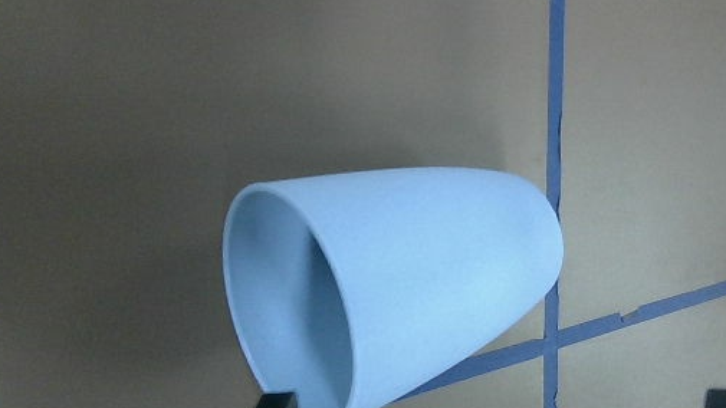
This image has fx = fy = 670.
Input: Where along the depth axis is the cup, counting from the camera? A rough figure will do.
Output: It's roughly 182 millimetres from the lens.
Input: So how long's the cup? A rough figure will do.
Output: 115 millimetres or so.
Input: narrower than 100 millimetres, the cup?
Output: Yep
